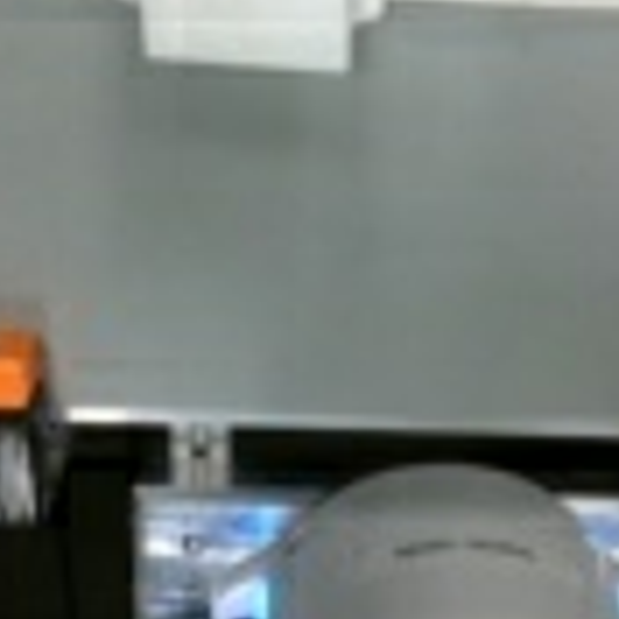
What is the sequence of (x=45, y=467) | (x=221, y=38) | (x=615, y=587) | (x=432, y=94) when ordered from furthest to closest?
(x=615, y=587), (x=45, y=467), (x=432, y=94), (x=221, y=38)

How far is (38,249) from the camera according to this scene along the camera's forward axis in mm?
274

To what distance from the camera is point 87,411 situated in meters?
0.296

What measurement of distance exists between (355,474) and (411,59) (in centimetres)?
22.6

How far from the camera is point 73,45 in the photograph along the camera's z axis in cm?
25.1

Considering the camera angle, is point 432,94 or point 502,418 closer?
point 432,94

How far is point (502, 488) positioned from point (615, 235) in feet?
0.567

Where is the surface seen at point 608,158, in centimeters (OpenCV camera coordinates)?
(7.4, -3.8, 26.2)

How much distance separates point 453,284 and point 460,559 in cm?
14.8

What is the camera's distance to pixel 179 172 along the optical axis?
26.5 cm

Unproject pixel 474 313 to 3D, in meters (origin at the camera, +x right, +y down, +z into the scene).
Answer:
(0.044, 0.001, 0.281)

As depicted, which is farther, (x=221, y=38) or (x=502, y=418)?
(x=502, y=418)

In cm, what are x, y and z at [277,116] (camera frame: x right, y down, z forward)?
(-0.8, -4.7, 25.8)

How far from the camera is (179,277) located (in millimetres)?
277

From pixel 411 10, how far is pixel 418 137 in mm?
30

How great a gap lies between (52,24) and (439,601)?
0.233 meters

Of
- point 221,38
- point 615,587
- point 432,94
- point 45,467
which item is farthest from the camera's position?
point 615,587

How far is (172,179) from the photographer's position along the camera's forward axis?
0.265m

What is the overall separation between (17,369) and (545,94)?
0.148 metres

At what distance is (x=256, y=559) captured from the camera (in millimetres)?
443

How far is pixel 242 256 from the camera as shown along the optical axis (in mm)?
275

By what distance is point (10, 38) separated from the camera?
0.251 metres
